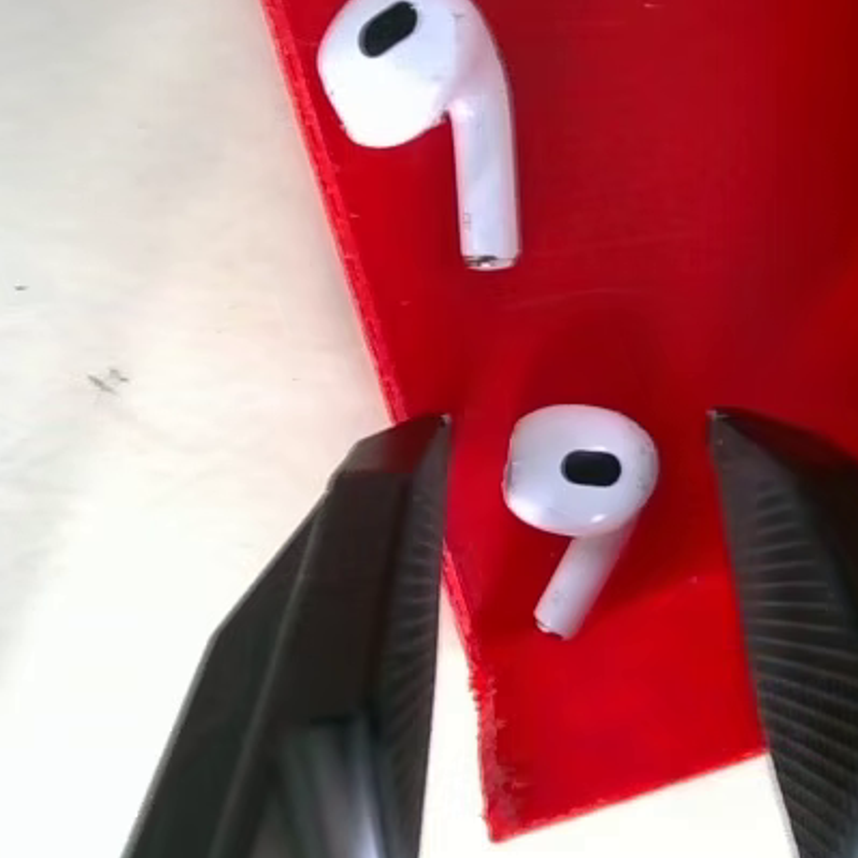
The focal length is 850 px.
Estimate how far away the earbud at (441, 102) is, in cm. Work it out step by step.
Physical size: about 2.7 cm
Opposite edges: (348, 0), (515, 183)
Size in the image = sqrt((515 - 348)^2 + (183 - 0)^2) = 248 px
Distance from the camera = focal length * physical size / size in the image = 850 * 2.7 / 248 = 9.3 cm
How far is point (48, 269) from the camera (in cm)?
11.0
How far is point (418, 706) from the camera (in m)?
0.071
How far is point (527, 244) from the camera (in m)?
0.112
